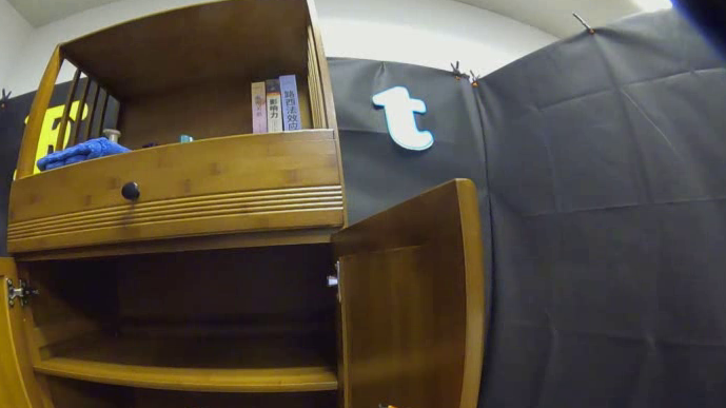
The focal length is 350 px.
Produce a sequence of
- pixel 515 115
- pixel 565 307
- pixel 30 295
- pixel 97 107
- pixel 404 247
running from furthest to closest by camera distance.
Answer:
pixel 515 115 → pixel 565 307 → pixel 97 107 → pixel 30 295 → pixel 404 247

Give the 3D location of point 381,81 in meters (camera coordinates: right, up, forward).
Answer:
(0.090, 0.516, 1.186)

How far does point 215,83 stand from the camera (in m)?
0.852

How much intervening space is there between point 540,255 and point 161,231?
101.6 cm

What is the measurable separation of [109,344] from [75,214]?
38.2 centimetres

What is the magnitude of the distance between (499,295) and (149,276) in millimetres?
1090

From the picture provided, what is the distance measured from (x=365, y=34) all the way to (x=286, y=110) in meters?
0.857

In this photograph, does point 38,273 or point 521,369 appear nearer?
point 38,273

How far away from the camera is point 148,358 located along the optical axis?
1.459ft

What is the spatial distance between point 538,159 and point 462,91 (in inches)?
18.41

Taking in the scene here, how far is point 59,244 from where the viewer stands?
1.108 ft

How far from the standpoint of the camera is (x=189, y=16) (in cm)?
55.3

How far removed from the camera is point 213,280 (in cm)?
74.6

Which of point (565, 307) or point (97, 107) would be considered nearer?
point (97, 107)

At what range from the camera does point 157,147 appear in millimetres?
413

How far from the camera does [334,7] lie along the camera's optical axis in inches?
51.52

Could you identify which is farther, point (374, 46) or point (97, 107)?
point (374, 46)

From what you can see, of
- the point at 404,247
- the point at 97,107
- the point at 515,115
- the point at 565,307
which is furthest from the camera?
the point at 515,115

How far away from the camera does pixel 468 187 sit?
6.39 inches

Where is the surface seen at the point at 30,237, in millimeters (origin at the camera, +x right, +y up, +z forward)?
(-504, -30, 328)

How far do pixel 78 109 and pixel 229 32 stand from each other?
0.414m

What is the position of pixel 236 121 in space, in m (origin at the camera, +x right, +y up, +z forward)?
(-0.321, 0.260, 0.833)

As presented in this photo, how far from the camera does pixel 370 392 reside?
282 millimetres
